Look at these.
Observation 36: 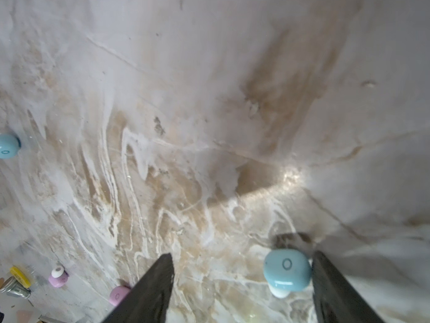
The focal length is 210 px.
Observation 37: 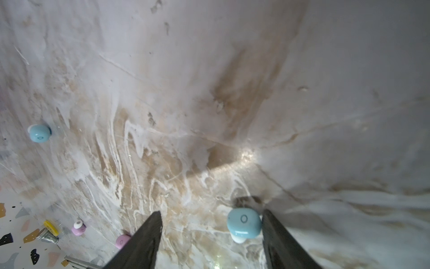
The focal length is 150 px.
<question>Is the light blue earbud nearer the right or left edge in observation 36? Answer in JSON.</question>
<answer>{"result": "left"}</answer>
